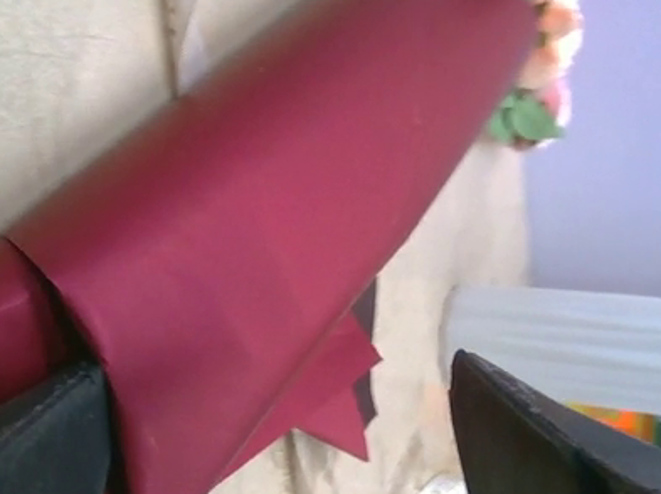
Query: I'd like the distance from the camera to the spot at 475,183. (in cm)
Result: 56.4 cm
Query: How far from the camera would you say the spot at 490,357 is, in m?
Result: 0.481 m
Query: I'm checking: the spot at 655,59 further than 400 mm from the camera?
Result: yes
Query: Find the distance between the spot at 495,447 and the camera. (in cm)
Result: 11.5 cm
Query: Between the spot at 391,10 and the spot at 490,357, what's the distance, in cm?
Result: 30.2 cm
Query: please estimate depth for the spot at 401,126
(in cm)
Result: 23.0 cm
